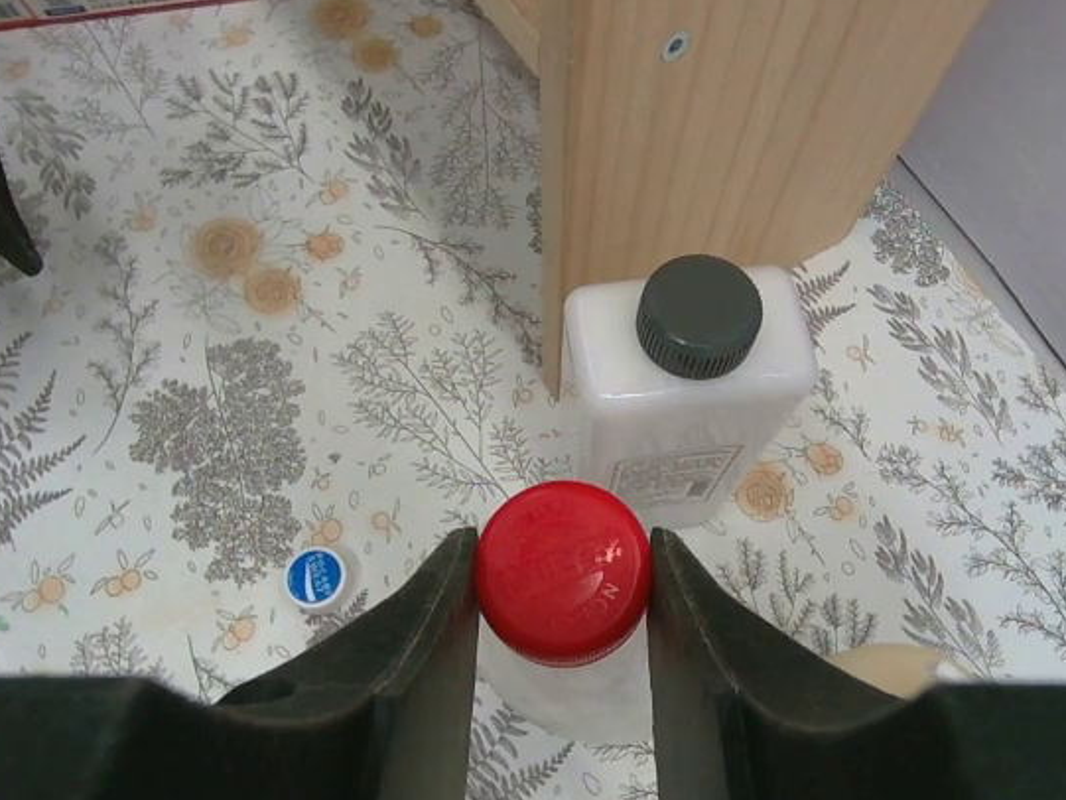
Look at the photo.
Question: If a function returns true when its first argument is nearer the camera, does `check(the red cap @ [562, 550], the bottle @ [688, 361])` return true? Format: JSON
Answer: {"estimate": "yes"}

Question: If the arm is centered on the red cap @ [562, 550] and needs to be centered on the blue-white cap @ [318, 570], does it move left or right in the camera view? Format: JSON
Answer: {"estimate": "left"}

Question: If a zoomed-in crop is centered on the bottle @ [688, 361] and I want it on the blue-white cap @ [318, 570] instead, which way do I slide the crop, right or left? Format: JSON
Answer: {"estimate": "left"}

